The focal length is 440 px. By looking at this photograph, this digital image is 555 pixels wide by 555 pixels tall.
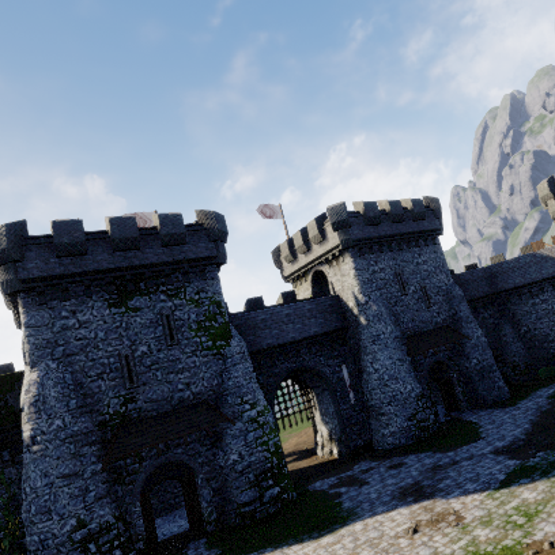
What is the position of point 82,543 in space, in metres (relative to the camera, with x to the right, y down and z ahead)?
(-8.02, 11.14, 20.26)

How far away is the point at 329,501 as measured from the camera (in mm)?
22511

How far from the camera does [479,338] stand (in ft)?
110

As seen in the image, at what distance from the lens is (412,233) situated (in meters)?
34.1

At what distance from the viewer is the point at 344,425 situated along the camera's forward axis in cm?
3132

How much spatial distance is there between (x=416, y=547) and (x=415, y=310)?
66.6 feet

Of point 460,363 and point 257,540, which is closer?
point 257,540

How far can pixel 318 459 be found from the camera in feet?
109

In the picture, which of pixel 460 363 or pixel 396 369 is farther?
pixel 460 363

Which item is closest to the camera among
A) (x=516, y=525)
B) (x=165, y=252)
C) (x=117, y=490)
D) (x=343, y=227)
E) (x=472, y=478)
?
(x=516, y=525)

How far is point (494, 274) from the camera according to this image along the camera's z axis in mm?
38192

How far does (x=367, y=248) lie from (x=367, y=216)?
2.37 m

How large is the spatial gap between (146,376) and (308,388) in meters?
14.6

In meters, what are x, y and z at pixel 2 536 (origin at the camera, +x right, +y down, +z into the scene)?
(-12.52, 11.93, 22.77)

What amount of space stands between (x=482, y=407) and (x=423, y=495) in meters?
15.3

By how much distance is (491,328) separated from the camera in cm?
3776

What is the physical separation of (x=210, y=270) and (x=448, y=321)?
63.8 ft

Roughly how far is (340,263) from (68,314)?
18.0 m

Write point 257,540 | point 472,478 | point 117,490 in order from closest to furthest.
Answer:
point 472,478 → point 257,540 → point 117,490

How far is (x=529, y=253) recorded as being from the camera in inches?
1437

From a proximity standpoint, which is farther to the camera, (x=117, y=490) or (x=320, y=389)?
(x=320, y=389)

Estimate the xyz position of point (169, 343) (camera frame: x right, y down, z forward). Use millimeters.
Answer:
(-5651, 3491, 24760)

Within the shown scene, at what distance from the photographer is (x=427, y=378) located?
1233 inches
